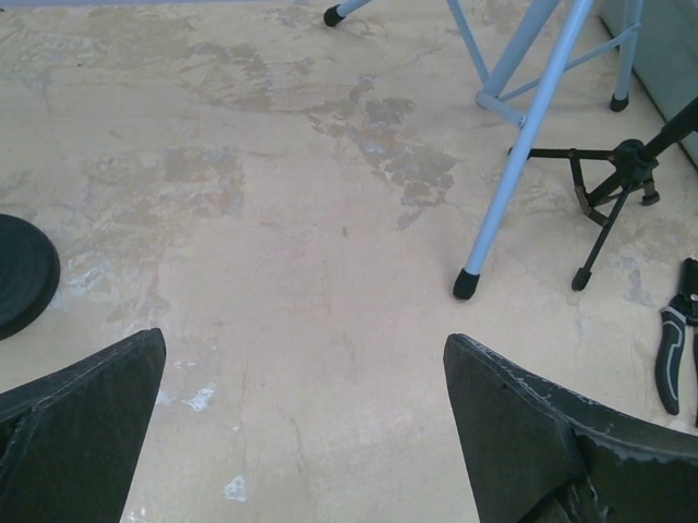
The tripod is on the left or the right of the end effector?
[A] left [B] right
B
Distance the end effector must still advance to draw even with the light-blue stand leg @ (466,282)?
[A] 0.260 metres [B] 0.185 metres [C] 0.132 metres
B
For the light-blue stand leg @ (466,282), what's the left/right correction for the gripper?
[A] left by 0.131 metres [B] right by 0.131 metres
B
